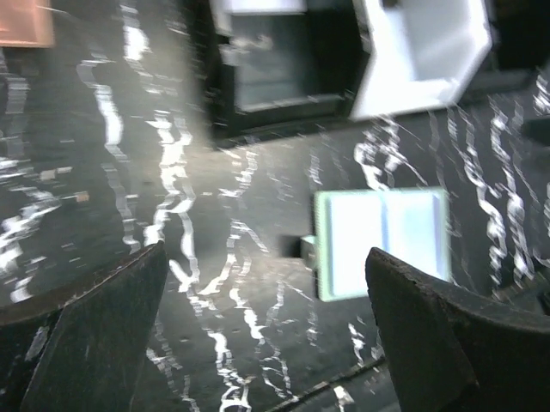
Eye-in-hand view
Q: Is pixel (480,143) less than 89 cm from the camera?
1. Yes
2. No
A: 1
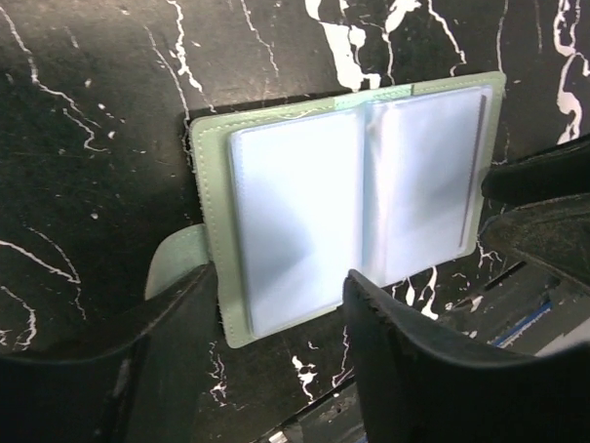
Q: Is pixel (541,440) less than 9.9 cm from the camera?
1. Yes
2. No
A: 1
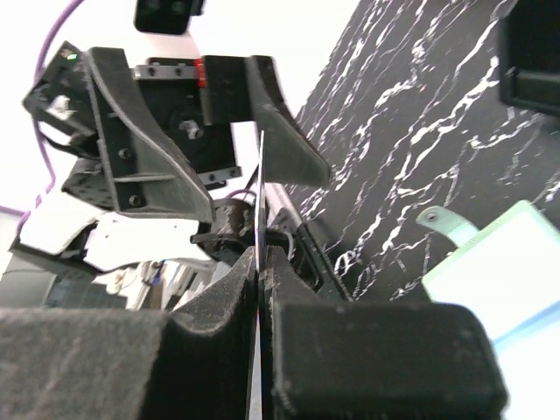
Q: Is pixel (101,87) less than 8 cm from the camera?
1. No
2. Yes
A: 1
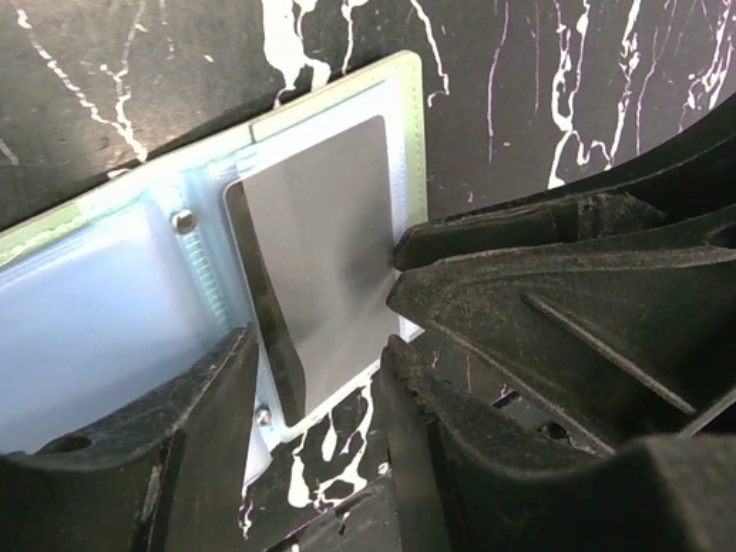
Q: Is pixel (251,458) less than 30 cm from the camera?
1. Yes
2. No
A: 1
